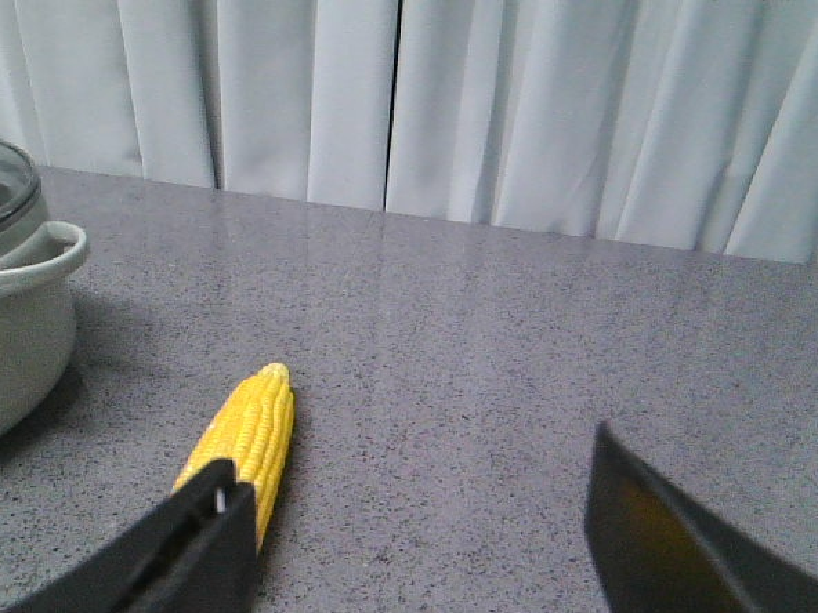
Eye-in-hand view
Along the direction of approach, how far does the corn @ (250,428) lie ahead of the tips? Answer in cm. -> 23.2
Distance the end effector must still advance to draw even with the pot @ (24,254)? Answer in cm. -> 26.5
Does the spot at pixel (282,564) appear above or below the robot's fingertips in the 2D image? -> below
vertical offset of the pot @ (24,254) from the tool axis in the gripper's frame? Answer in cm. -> 3.0 down
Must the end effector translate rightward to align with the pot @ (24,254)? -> nope
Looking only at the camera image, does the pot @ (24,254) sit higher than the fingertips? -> yep
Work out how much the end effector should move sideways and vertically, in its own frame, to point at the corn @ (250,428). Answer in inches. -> 3.5 to the left; 4.7 down
